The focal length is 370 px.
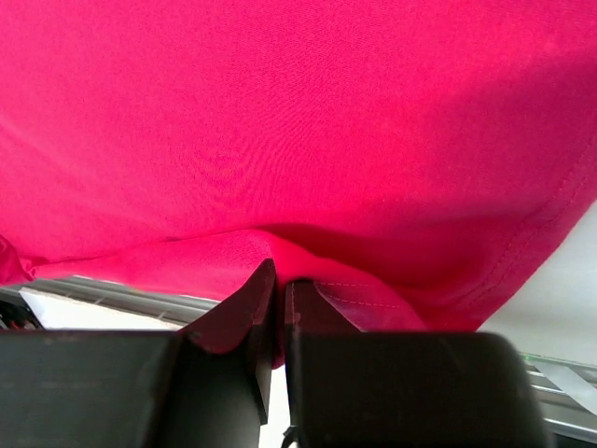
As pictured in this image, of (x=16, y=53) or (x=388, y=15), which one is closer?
(x=388, y=15)

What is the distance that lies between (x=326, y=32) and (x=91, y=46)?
0.418 feet

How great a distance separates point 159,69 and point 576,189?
0.569ft

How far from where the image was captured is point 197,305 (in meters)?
0.286

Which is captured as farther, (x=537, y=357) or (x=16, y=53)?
(x=16, y=53)

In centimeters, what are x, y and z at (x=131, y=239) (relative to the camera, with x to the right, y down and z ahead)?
(-11.4, 0.7, 24.7)

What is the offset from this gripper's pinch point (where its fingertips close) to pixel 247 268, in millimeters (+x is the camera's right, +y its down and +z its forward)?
(-19, 2, 29)

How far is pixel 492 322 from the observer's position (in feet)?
0.568

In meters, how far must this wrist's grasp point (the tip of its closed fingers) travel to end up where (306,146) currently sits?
0.052

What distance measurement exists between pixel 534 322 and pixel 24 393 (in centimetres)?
18.9

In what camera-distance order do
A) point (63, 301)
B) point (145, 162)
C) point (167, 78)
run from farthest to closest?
point (63, 301)
point (145, 162)
point (167, 78)

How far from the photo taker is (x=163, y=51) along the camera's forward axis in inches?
6.39

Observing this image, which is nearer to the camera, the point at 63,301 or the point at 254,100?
the point at 254,100

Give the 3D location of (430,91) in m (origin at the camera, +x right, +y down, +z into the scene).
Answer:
(0.044, -0.046, 0.121)

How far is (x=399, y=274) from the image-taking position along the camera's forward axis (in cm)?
15.3

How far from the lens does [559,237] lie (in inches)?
4.92

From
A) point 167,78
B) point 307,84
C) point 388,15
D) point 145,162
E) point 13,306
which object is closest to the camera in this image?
point 388,15

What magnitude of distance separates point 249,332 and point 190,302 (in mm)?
227

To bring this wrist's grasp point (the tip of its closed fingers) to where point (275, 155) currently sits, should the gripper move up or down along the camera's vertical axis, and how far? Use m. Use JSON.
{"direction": "up", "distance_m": 0.049}

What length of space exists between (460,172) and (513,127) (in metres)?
0.021

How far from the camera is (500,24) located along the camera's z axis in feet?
0.343

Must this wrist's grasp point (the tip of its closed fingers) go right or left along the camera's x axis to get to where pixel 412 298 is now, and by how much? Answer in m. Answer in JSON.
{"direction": "right", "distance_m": 0.054}

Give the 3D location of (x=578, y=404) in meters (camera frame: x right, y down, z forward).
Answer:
(0.139, 0.087, 0.179)

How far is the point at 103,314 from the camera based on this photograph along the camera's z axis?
35.8 centimetres

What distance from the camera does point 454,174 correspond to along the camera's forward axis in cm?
12.8

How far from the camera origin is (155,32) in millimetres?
160

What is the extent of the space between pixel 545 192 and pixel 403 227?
0.049 m
